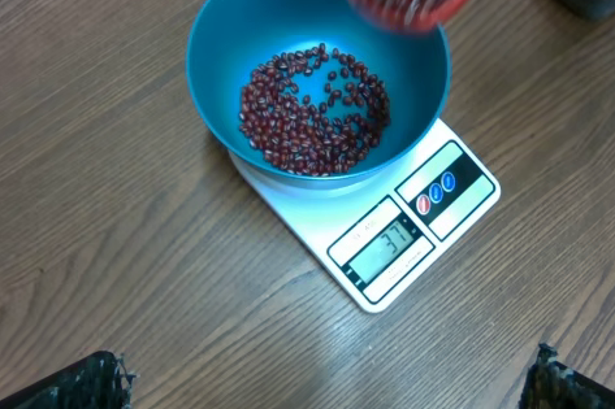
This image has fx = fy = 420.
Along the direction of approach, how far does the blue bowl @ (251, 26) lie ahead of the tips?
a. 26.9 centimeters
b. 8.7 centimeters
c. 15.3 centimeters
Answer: a. 26.9 centimeters
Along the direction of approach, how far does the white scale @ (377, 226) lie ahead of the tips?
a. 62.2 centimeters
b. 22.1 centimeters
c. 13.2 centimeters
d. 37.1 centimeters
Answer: b. 22.1 centimeters
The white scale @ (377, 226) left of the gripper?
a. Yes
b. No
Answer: b. No
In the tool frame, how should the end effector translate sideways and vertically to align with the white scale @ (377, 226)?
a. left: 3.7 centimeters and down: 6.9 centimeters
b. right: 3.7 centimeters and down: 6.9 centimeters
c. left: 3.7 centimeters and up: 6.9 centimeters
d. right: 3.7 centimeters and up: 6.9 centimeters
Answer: b. right: 3.7 centimeters and down: 6.9 centimeters
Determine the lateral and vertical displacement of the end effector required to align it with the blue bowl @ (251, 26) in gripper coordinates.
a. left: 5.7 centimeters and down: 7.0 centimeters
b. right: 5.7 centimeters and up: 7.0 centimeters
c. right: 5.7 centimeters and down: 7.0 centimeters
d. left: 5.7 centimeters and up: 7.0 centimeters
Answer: d. left: 5.7 centimeters and up: 7.0 centimeters
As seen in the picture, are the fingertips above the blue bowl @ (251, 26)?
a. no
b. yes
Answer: a. no
